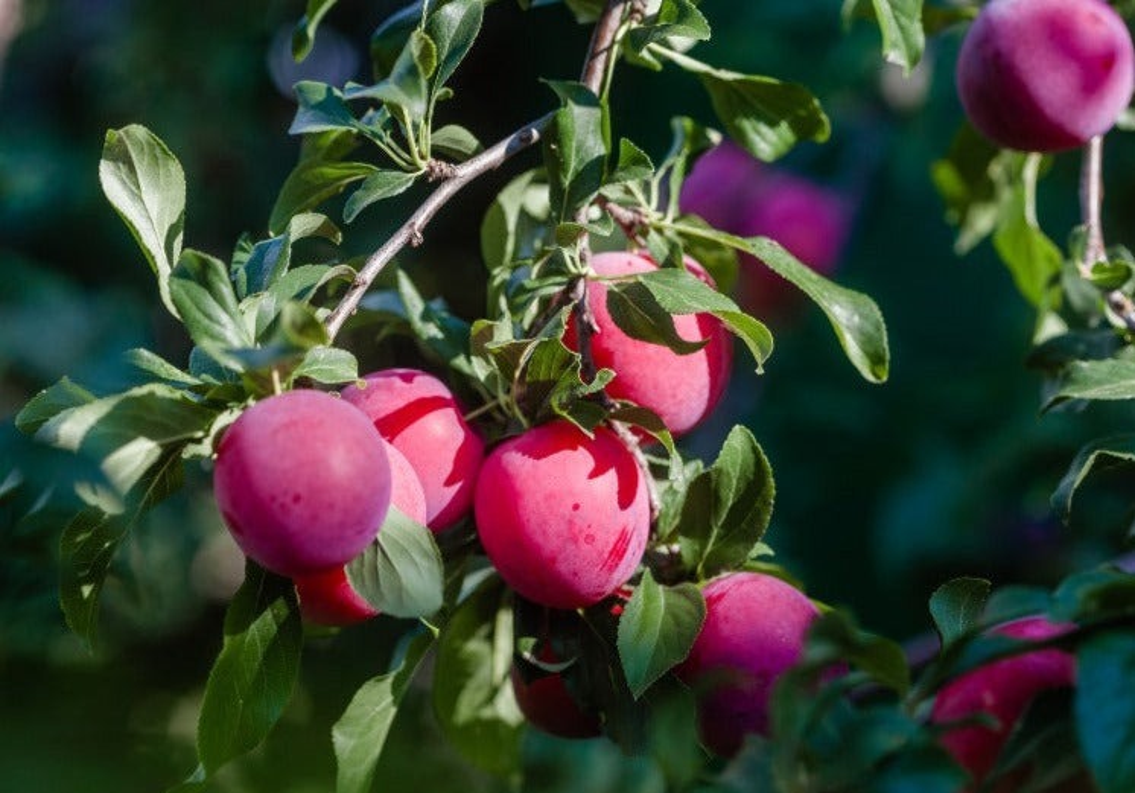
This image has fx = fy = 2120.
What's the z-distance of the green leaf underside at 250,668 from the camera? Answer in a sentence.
Judging by eye, the green leaf underside at 250,668 is 47.2 centimeters from the camera.
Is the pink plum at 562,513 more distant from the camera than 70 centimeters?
Nope
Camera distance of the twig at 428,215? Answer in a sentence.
The camera sees the twig at 428,215 at a depth of 47.2 centimeters.
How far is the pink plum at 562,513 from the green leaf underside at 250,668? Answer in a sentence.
Measured in 3D, the distance from the pink plum at 562,513 to the green leaf underside at 250,668 is 7.8 centimeters.
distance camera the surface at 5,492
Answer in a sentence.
The range from the camera to the surface at 5,492 is 45.8 centimeters.
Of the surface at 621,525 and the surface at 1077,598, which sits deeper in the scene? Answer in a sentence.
Of the surface at 621,525 and the surface at 1077,598, the one farther from the camera is the surface at 621,525.
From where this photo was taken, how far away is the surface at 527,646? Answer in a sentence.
The distance between the lens and the surface at 527,646 is 50.7 centimeters.
